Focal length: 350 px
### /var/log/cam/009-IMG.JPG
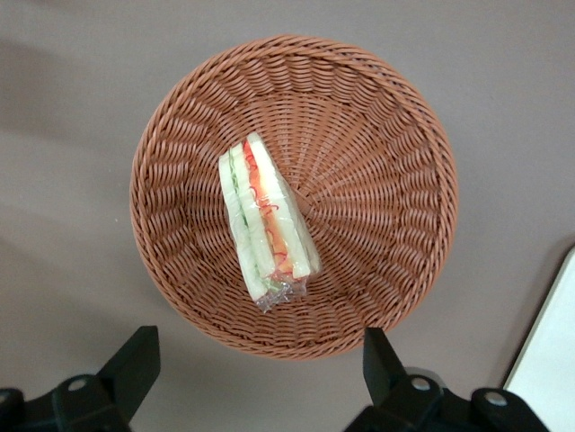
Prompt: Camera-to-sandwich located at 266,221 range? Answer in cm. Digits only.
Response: 26.4

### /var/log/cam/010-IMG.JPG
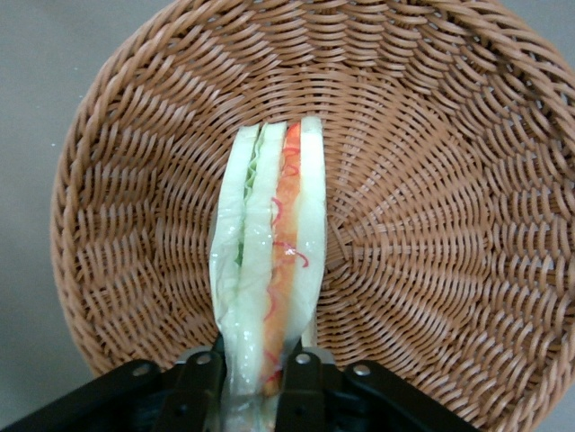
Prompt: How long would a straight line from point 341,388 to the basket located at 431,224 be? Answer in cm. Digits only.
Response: 13.1

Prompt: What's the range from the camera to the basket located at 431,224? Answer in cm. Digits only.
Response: 20.9

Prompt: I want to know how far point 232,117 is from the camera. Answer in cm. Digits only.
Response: 21.5

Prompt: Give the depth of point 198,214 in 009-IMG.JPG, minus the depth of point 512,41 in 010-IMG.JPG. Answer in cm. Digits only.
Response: 20.2

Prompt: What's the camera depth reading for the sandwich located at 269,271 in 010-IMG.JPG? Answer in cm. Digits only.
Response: 14.0

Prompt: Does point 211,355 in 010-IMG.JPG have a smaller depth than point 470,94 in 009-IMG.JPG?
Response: yes

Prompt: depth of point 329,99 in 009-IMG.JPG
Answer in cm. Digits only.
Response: 33.0

